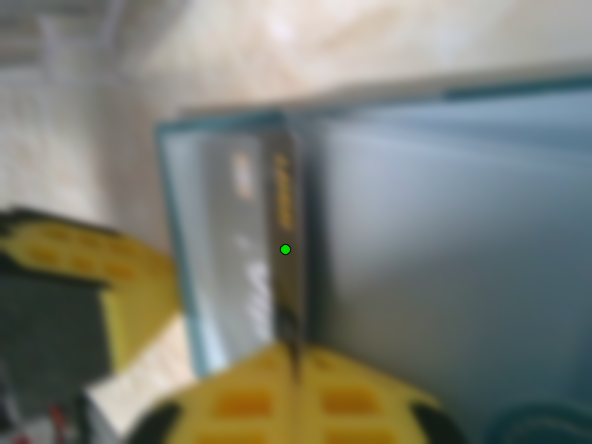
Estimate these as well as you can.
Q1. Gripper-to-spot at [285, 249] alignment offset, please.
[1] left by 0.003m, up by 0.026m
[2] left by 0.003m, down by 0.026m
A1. [1] left by 0.003m, up by 0.026m

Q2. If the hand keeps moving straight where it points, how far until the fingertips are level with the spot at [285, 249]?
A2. 0.013m

